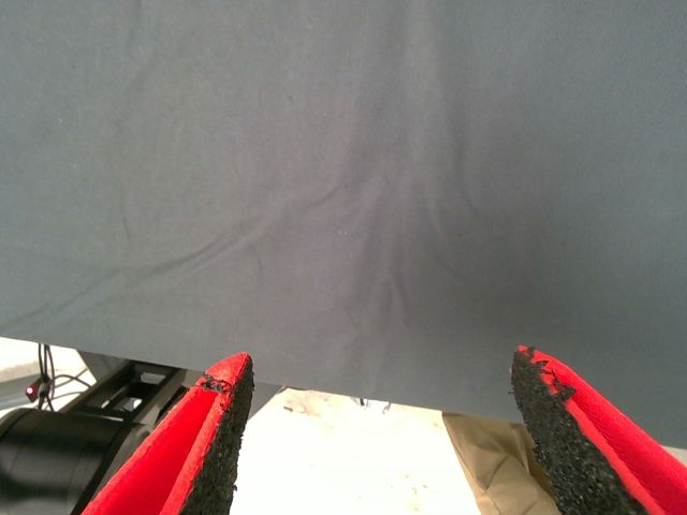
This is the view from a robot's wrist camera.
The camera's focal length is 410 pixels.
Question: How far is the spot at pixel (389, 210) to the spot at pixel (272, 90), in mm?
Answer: Looks like 93 mm.

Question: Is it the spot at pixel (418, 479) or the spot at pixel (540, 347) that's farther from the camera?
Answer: The spot at pixel (418, 479).

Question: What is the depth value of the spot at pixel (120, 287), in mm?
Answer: About 263 mm.

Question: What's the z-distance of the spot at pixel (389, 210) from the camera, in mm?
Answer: 245 mm or so.

